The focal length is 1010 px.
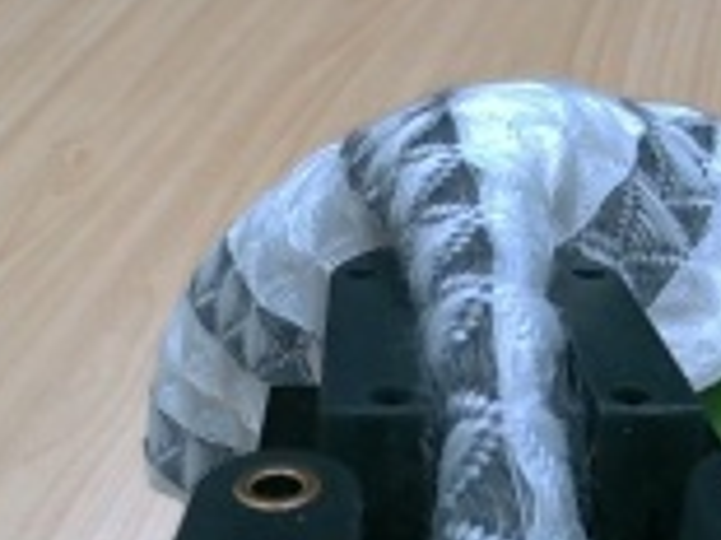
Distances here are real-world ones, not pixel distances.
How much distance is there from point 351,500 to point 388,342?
0.077ft

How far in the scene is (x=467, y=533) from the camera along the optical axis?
0.267 ft

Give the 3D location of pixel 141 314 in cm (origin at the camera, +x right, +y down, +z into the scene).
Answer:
(-7.4, 1.6, 34.7)

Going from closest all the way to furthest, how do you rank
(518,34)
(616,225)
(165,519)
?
(616,225) < (165,519) < (518,34)

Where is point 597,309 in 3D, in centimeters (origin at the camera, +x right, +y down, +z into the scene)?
(2.3, 0.4, 9.9)

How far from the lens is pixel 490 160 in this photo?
109 mm

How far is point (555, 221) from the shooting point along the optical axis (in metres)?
0.116

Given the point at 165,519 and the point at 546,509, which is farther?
the point at 165,519

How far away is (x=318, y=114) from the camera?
41.8 cm

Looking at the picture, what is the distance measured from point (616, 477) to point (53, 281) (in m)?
0.309

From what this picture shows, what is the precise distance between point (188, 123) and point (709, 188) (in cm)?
31.1

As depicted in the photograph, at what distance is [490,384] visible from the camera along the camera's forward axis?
3.55 inches

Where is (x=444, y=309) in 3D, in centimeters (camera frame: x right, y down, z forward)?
(0.8, 0.4, 9.7)

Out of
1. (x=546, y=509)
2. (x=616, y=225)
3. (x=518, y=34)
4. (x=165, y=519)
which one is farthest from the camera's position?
(x=518, y=34)

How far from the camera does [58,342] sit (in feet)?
1.117

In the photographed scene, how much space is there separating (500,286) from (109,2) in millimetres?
435

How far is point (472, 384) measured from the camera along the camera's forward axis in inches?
3.57

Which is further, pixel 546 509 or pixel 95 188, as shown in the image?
pixel 95 188

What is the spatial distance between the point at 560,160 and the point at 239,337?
4.9cm

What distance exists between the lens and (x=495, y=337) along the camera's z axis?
0.093 metres

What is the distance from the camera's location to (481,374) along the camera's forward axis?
91mm

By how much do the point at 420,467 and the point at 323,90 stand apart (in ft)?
1.170

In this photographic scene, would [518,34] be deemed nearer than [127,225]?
No
